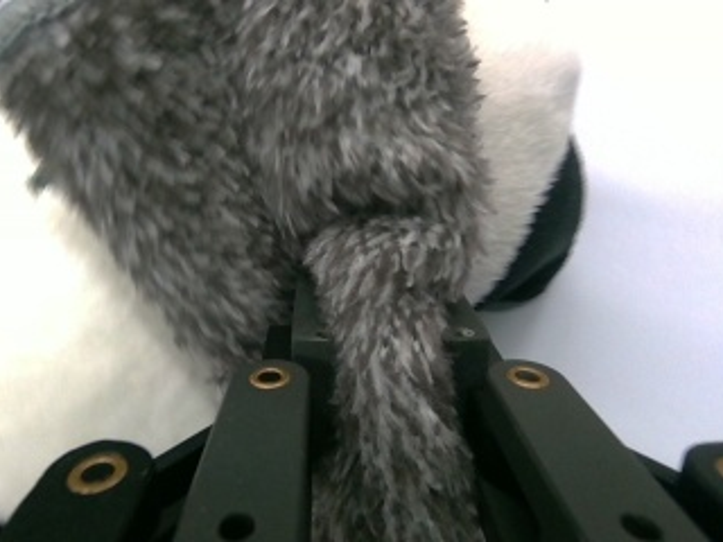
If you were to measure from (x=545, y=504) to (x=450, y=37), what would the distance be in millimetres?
74

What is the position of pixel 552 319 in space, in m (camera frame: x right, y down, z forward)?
(0.076, 0.020, 0.202)

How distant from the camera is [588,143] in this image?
24.0 centimetres

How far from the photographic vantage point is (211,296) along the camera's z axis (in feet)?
0.314

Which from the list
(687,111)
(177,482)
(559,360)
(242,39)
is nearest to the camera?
(177,482)

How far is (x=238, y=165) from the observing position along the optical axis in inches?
3.67

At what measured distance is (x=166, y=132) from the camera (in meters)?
0.089

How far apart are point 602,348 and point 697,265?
53 millimetres

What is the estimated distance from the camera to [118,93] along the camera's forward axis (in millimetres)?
86

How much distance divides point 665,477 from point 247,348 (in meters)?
0.073

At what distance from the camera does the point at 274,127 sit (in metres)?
0.089

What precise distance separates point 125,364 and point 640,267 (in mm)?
194

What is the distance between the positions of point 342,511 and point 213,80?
3.09 inches

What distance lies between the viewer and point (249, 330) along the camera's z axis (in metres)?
0.099

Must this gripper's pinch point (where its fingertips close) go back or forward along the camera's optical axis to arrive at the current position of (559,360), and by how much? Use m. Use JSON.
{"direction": "forward", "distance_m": 0.081}

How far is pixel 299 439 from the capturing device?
0.060m

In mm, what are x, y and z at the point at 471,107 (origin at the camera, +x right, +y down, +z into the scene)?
(19, -29, 90)

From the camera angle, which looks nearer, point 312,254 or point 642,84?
point 312,254

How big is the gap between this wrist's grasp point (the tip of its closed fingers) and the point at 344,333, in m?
0.032

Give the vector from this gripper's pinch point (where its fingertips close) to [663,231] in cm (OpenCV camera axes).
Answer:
(12.3, -2.5, 9.8)

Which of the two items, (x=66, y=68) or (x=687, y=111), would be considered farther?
(x=687, y=111)

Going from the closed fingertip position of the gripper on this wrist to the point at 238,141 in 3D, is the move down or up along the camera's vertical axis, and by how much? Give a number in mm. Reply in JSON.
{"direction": "up", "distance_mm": 33}

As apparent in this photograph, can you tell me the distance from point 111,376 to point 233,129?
0.191 ft

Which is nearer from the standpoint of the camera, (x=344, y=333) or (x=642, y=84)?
(x=344, y=333)

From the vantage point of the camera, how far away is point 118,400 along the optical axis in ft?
0.332

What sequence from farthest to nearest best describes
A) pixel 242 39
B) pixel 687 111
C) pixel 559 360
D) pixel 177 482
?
1. pixel 687 111
2. pixel 559 360
3. pixel 242 39
4. pixel 177 482

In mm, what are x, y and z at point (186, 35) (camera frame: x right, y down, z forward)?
(-32, -43, 87)
